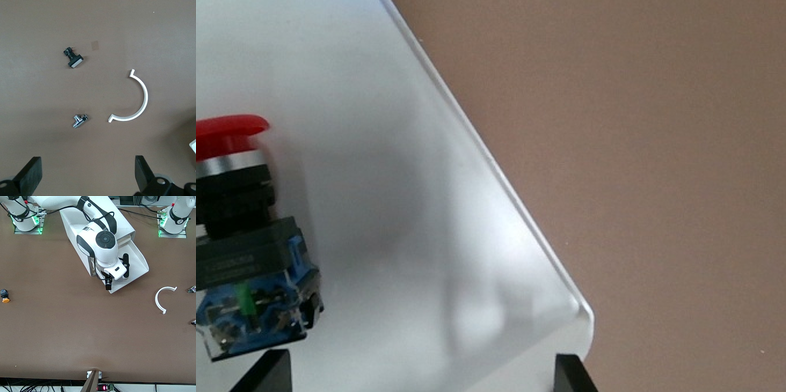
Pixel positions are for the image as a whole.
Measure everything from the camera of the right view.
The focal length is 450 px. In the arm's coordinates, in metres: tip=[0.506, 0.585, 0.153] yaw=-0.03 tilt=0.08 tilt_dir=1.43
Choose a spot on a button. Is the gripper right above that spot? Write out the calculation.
Button: pixel (232, 238)
Spot straight below the gripper: (429, 335)
Offset right in the image ≈ -0.062 m
Offset up in the image ≈ 0.048 m
Image right, in the arm's axes = (cos(yaw), sin(yaw)) = (cos(-0.03), sin(-0.03)) = (1.000, -0.030)
Image up, in the arm's axes = (-sin(yaw), cos(yaw)) = (0.030, 1.000)
Move = offset right * image right + offset up * image up = -0.062 * (1.000, -0.030) + 0.048 * (0.030, 1.000) = (-0.061, 0.050) m
New position = tip + move = (0.506, 0.585) + (-0.061, 0.050) = (0.445, 0.635) m
Length of the move = sqrt((-0.061)^2 + 0.050^2) = 0.079 m
Lined up (within 0.02 m)? 0.079 >= 0.02, so no
